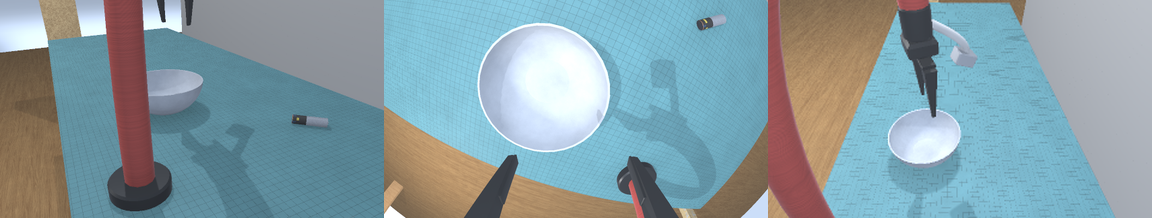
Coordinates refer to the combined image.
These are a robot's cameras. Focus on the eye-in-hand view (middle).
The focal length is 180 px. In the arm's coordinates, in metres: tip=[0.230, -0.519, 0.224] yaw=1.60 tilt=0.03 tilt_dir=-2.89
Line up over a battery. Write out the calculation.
Battery: pixel (711, 22)
Where the gripper would land: (574, 79)
Offset right in the image: about 0.228 m
Offset up in the image: about 0.120 m
Image right, in the arm's axes = (cos(yaw), sin(yaw)) = (cos(1.60), sin(1.60)) = (-0.029, 1.000)
Image up, in the arm's axes = (-sin(yaw), cos(yaw)) = (-1.000, -0.029)
Move = offset right * image right + offset up * image up = 0.228 * (-0.029, 1.000) + 0.120 * (-1.000, -0.029) = (-0.127, 0.225) m
Goal = tip + move = (0.230, -0.519) + (-0.127, 0.225) = (0.103, -0.294) m
Length of the move = sqrt((-0.127)^2 + 0.225^2) = 0.258 m
Lined up already (within 0.02 m)? 0.258 >= 0.02, so no
